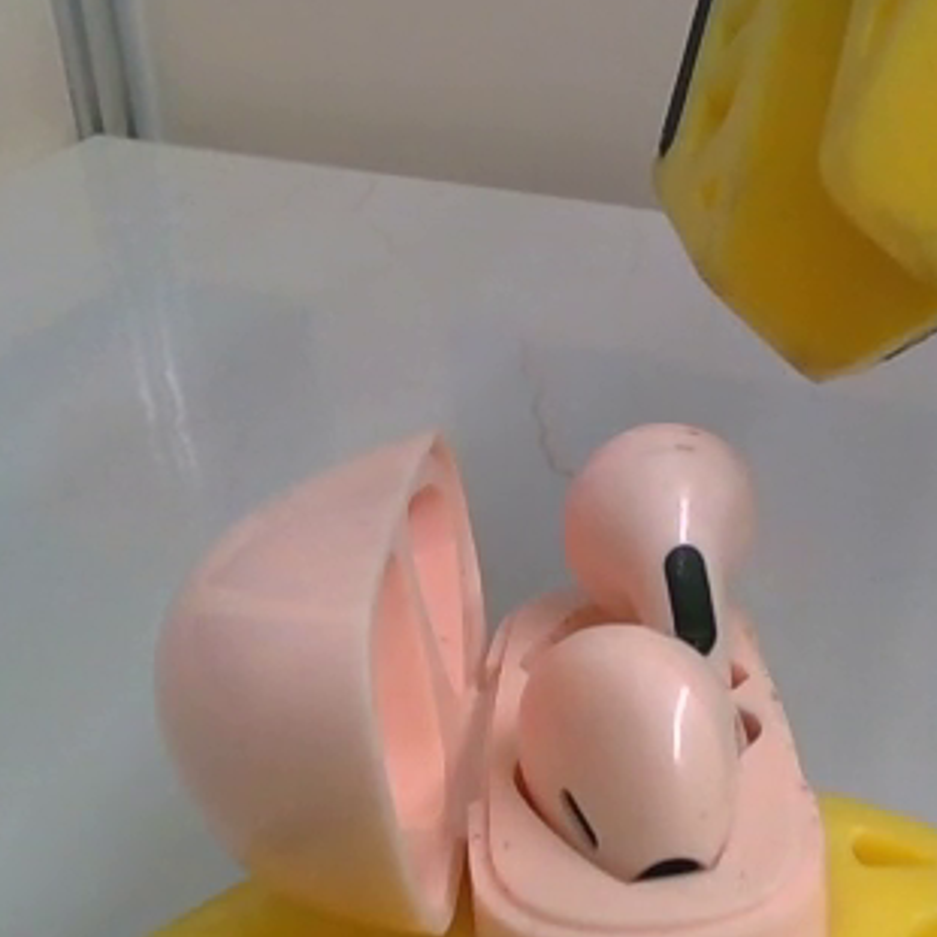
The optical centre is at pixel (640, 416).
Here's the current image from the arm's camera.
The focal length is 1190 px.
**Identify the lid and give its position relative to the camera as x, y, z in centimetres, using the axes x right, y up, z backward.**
[-1.7, -1.2, -6.2]

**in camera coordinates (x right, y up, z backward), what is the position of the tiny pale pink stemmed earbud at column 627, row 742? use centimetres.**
[-0.1, -1.8, -6.5]

